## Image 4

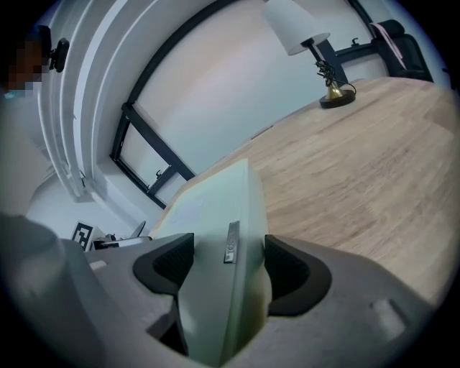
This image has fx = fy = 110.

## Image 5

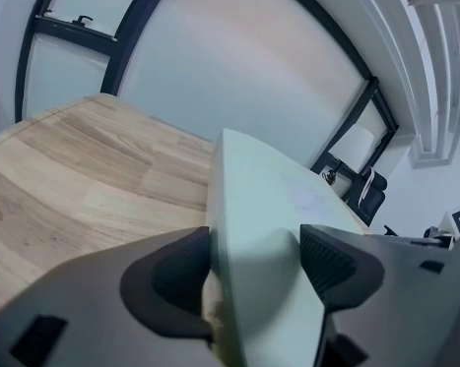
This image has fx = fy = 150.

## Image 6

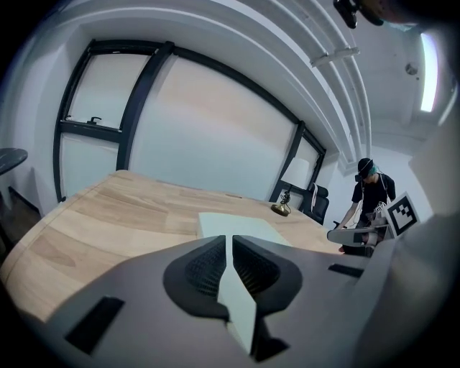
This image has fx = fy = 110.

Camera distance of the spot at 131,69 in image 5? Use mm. The spot at 131,69 in image 5 sits about 626 millimetres away.
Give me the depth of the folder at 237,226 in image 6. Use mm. About 275 millimetres.
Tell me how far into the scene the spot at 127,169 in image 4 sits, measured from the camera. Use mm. Looks like 1269 millimetres.
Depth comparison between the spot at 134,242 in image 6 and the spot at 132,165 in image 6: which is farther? Looks like the spot at 132,165 in image 6.
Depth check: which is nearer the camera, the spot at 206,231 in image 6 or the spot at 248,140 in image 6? The spot at 206,231 in image 6 is in front.
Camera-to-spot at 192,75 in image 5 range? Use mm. Approximately 701 millimetres.
